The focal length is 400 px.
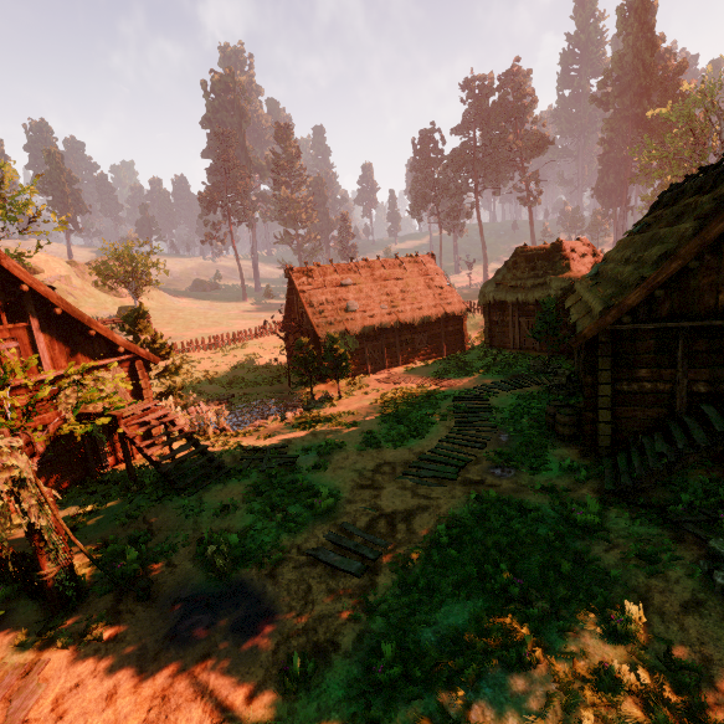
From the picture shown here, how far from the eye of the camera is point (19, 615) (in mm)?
7790

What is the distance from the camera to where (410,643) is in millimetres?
6104

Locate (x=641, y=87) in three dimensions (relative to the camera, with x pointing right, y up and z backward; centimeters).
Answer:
(4546, 4465, -6391)

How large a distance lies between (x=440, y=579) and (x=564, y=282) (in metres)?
19.5

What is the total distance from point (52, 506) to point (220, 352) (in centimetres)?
2898

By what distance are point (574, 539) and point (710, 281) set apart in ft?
24.1

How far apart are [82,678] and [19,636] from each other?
201 cm

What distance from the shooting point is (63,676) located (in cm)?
643

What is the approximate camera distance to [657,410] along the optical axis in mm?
10668

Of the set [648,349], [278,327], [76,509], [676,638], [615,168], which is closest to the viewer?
[676,638]

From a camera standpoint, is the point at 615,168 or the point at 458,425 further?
the point at 615,168

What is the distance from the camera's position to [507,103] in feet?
229

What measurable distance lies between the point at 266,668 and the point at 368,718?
175 cm

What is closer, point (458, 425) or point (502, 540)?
point (502, 540)

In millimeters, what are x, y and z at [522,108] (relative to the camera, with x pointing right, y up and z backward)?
(28060, 44364, -68832)

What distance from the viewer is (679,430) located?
30.9 ft

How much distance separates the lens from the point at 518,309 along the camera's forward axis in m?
25.1

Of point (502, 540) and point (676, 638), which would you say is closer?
point (676, 638)

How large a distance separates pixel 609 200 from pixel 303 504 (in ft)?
288

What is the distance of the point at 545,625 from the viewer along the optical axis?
20.3 feet

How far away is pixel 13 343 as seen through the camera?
12017 millimetres

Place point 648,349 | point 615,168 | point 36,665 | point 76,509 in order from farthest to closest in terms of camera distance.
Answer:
point 615,168 > point 76,509 > point 648,349 > point 36,665

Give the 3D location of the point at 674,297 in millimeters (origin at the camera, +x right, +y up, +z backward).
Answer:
(8044, 1663, -10194)
